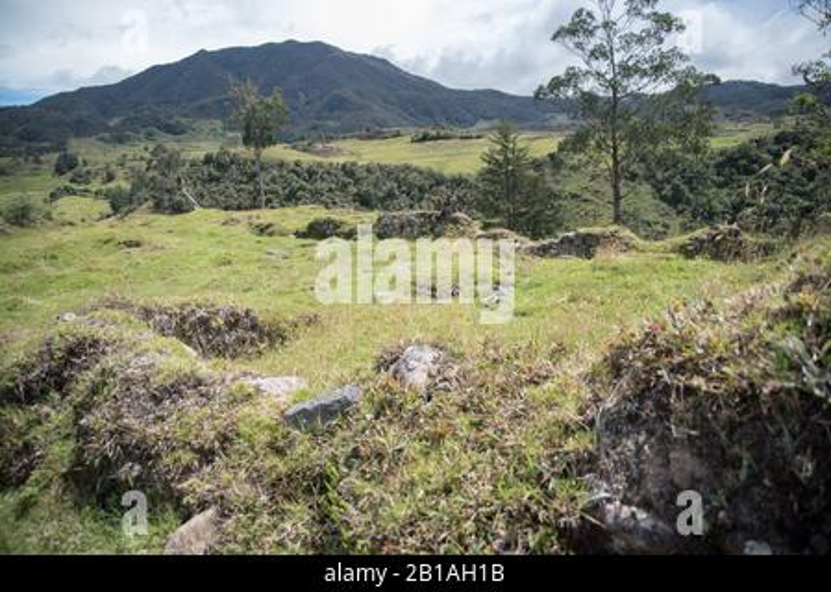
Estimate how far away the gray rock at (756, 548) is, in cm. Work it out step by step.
Opposite edges: (742, 550), (773, 551)
Real span ≈ 23.6 cm
Span in pixels = √((773 - 742)² + (551 - 550)²) = 31 px
Focal length ≈ 610 px
Distance = focal length · real span / span in pixels = 610 · 23.6 / 31 = 464.4 cm
